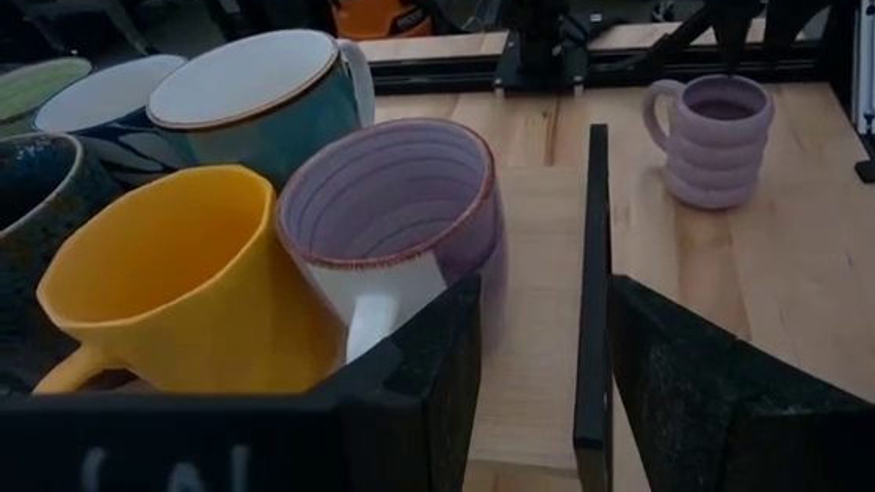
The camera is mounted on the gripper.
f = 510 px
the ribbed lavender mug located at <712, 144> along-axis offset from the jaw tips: 36.2 centimetres
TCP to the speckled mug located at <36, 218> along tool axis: 8.8 centimetres
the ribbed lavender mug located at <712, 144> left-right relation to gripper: Right
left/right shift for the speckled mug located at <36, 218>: Left: 19.4 centimetres
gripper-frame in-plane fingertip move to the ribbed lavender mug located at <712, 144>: Right: 17.9 centimetres, down: 4.3 centimetres
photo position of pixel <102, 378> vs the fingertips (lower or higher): Lower
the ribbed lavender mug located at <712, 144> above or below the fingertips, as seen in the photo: Above
